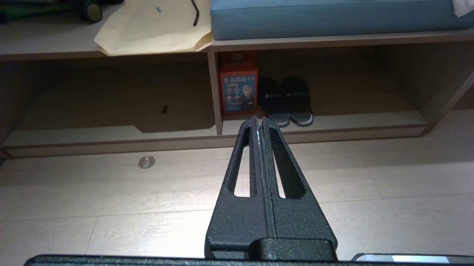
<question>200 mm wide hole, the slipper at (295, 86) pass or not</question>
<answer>Yes</answer>
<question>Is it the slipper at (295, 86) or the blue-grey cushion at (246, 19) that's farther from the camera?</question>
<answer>The slipper</answer>
